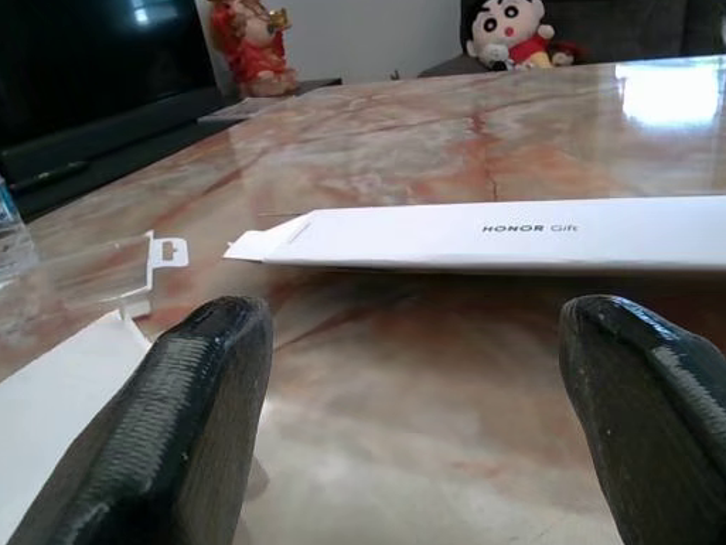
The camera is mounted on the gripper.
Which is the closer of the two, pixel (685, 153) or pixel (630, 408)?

pixel (630, 408)

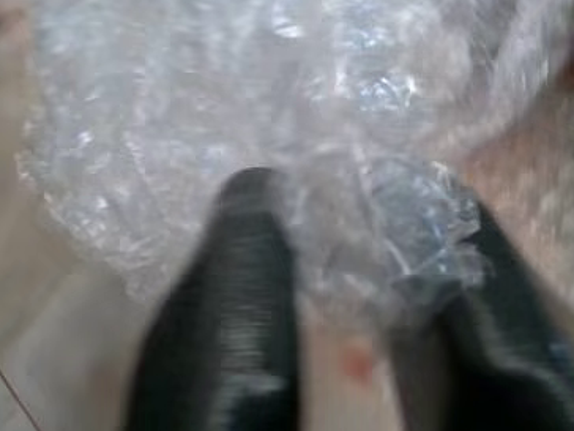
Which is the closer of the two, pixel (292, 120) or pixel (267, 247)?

pixel (267, 247)

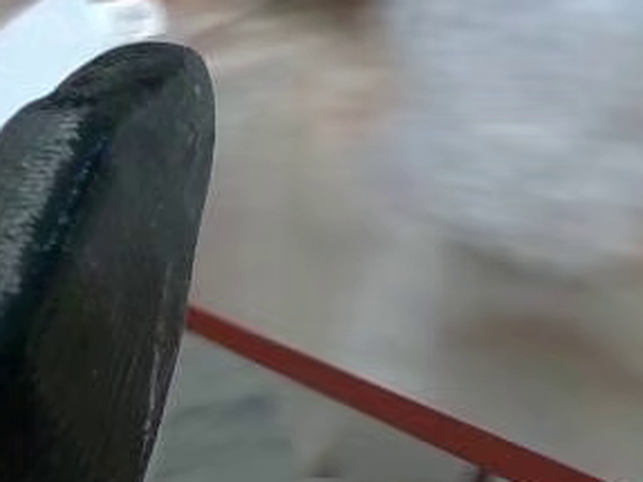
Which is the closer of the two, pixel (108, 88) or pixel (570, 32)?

pixel (108, 88)

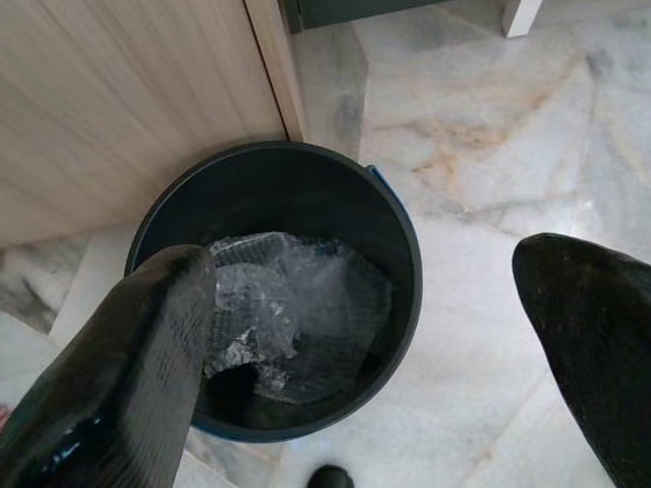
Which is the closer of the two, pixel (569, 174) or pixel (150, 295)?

pixel (150, 295)

